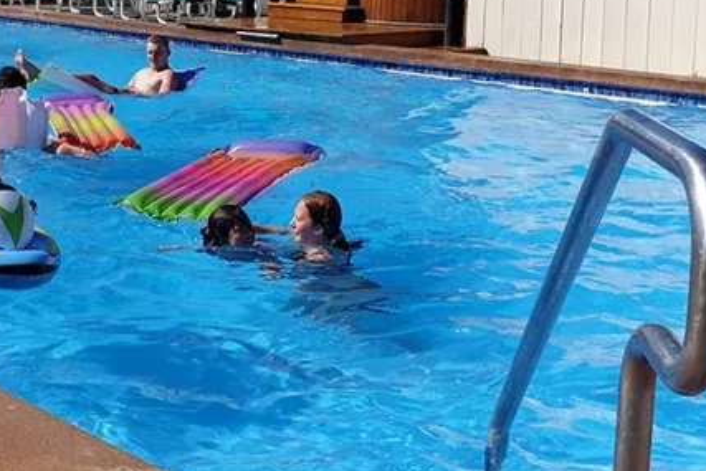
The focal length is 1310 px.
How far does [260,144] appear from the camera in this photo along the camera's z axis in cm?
828

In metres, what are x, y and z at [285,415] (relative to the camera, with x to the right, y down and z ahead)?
(-0.27, 0.69, 5.11)

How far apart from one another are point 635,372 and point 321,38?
12762mm

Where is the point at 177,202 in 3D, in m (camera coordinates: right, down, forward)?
(-1.00, -0.19, 7.41)

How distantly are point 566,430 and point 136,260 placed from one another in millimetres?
2738

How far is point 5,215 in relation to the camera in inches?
222

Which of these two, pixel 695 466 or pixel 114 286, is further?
pixel 114 286

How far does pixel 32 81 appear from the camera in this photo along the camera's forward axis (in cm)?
1072

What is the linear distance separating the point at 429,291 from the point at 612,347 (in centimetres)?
101

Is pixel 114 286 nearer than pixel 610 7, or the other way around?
pixel 114 286

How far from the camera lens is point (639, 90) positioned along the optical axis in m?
11.7

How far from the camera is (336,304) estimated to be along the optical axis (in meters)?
6.30

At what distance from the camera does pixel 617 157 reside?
7.90 feet

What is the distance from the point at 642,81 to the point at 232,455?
782cm

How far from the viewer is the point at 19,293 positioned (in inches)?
242

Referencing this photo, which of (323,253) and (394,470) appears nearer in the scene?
(394,470)

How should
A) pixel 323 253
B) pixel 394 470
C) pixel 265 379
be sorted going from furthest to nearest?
pixel 323 253
pixel 265 379
pixel 394 470

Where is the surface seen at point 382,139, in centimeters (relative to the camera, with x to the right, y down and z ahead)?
(23, -75, 1028)

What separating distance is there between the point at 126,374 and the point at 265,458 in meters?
1.02

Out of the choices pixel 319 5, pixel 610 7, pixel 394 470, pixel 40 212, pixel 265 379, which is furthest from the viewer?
pixel 319 5

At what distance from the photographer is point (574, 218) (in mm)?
2608

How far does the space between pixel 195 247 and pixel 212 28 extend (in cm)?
916

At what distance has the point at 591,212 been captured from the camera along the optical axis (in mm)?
2547
